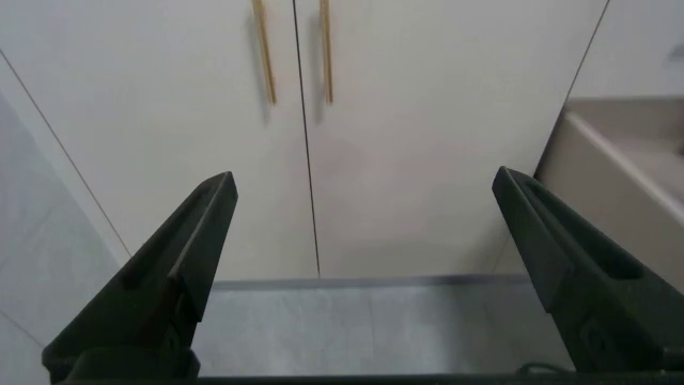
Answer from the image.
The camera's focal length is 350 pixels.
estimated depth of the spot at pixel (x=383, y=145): 559 mm.
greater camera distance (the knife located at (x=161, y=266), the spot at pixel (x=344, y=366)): Not found.
